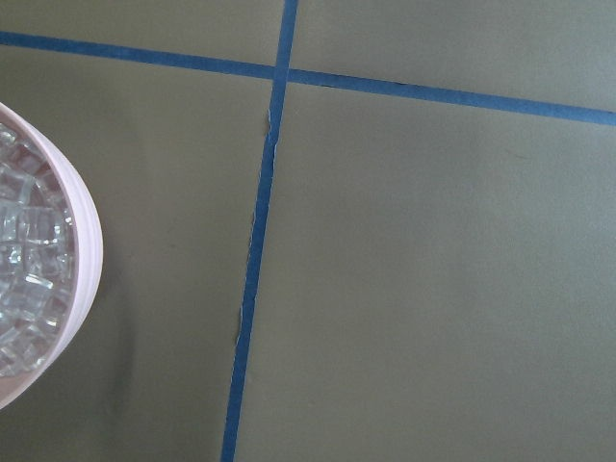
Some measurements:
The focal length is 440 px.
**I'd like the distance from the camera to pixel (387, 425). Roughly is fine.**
about 13 inches

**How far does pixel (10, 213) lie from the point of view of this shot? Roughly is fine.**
about 11 inches

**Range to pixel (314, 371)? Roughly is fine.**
about 13 inches

